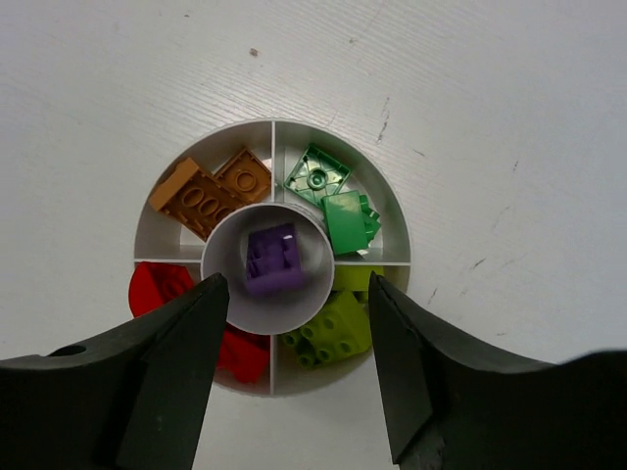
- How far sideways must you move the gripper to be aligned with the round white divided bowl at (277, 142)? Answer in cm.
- Centering the tool tip on the round white divided bowl at (277, 142) calls for a sideways translation of 1.4 cm to the left.
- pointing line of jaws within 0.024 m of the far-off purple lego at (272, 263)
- no
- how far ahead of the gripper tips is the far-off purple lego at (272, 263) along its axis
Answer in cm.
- In the pointing direction, the distance still to close between the jaws and the far-off purple lego at (272, 263) is 3.5 cm.
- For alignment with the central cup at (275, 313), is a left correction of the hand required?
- yes
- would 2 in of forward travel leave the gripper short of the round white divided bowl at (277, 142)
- yes
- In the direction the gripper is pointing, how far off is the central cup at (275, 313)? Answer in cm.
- The along-axis distance from the fingertips to the central cup at (275, 313) works out to 1.2 cm.
